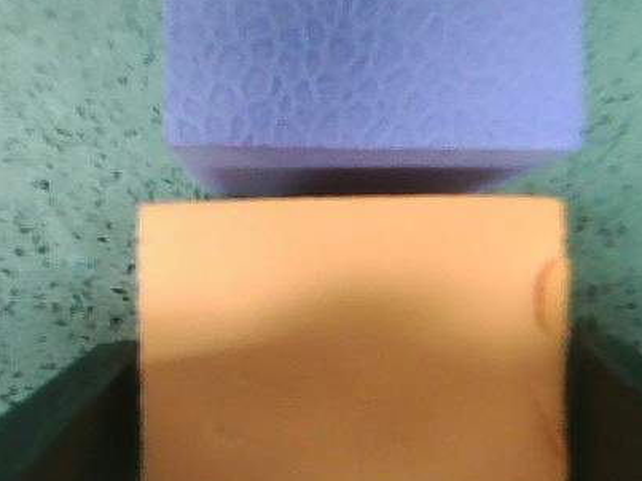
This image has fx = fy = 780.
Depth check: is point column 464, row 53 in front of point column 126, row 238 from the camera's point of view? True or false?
true
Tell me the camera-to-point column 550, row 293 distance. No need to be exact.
112 mm
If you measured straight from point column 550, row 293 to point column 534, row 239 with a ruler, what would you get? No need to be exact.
8 mm
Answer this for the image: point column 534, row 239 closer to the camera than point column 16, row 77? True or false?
true
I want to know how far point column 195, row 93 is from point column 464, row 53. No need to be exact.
39 mm
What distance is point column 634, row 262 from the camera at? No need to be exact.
172 mm
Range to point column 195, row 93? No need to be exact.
111 mm
